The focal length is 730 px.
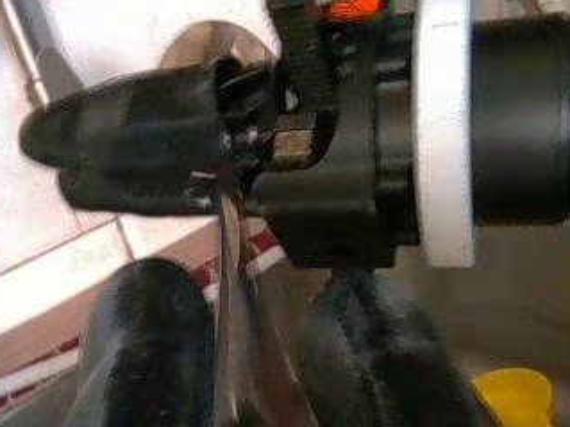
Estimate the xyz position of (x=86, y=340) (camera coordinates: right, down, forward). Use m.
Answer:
(-0.025, 0.016, 0.087)

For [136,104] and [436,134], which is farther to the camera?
[136,104]

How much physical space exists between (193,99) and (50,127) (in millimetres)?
51

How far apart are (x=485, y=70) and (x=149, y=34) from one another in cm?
41.2

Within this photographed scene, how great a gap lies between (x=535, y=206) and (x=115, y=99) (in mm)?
106

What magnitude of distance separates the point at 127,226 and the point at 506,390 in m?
0.28

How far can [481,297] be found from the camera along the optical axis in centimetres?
52.3

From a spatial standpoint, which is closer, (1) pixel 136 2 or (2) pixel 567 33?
(2) pixel 567 33

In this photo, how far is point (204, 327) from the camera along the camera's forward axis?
85 millimetres

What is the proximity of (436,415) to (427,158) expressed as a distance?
3.78 inches

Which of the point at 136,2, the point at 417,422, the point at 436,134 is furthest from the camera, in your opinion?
the point at 136,2

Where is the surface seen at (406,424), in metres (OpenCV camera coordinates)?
(0.011, 0.019, 0.065)

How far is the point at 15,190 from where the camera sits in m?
0.47

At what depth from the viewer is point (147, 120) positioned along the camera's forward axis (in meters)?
0.18

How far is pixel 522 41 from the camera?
0.16 meters

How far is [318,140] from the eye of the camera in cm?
16.5

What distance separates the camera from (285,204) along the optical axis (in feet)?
0.55

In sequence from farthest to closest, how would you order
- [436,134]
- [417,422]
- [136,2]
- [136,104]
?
1. [136,2]
2. [136,104]
3. [436,134]
4. [417,422]

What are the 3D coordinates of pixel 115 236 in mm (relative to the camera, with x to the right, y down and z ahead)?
(-126, 18, 523)

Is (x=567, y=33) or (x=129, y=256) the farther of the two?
(x=129, y=256)

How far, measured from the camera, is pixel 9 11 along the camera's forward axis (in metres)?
0.44

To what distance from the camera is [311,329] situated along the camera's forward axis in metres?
0.09

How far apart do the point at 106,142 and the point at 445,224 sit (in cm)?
8.9
